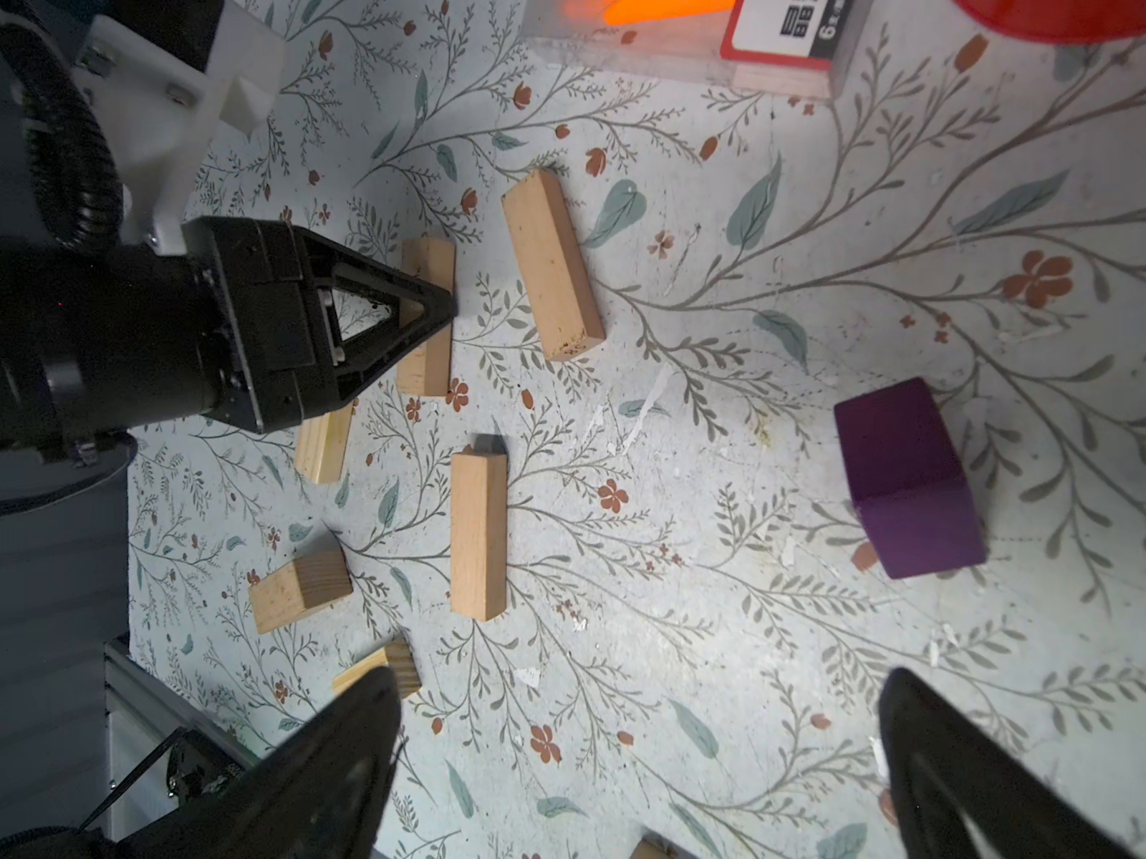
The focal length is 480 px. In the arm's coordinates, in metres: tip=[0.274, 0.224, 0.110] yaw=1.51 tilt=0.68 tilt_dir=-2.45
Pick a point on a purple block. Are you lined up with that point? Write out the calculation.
Purple block: at (906, 481)
Where the gripper would land if lowered straight down: (764, 563)
Error right in the image ≈ 0.047 m
Error up in the image ≈ 0.035 m
Image right, in the arm's axes = (cos(yaw), sin(yaw)) = (cos(1.51), sin(1.51)) = (0.061, 0.998)
Image up, in the arm's axes = (-sin(yaw), cos(yaw)) = (-0.998, 0.061)
Move = error right × image right + error up × image up = 0.047 × (0.061, 0.998) + 0.035 × (-0.998, 0.061) = (-0.032, 0.049) m
Goal = tip + move = (0.274, 0.224) + (-0.032, 0.049) = (0.242, 0.273) m
Length of the move = √((-0.032)² + 0.049²) = 0.059 m
Lined up (within 0.02 m)? 0.059 ≥ 0.02, so no
